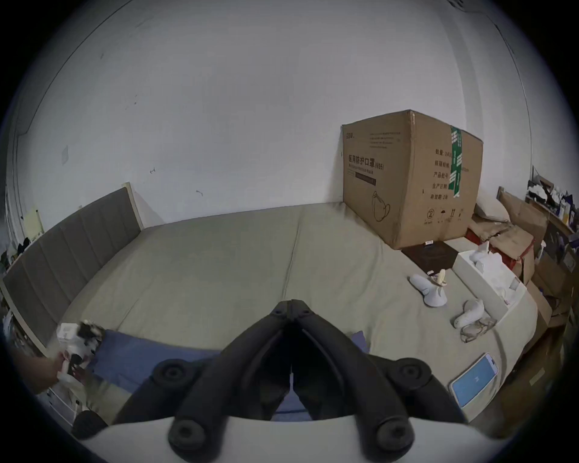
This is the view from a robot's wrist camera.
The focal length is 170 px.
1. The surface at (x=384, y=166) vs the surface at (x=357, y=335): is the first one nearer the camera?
nope
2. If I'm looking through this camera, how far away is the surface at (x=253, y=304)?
409 mm
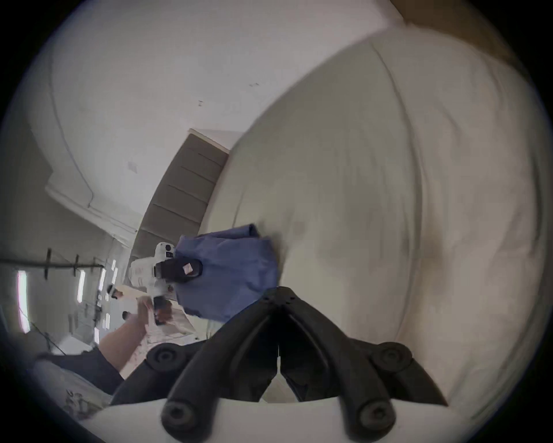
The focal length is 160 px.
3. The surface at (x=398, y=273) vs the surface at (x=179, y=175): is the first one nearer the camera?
yep
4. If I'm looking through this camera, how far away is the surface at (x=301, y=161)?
352 mm
